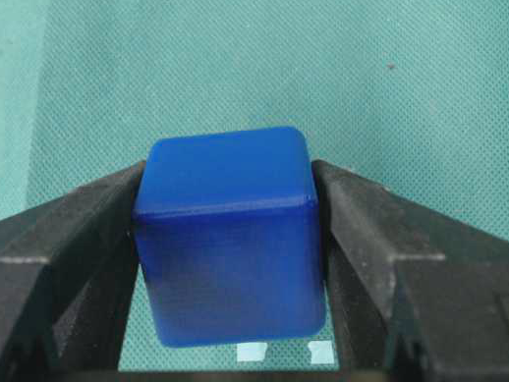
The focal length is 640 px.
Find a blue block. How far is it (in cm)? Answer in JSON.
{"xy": [229, 236], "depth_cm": 13.3}
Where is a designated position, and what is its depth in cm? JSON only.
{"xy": [251, 351], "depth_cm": 19.5}
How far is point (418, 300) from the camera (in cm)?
8.3
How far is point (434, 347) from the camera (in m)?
0.079
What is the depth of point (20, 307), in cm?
8.4
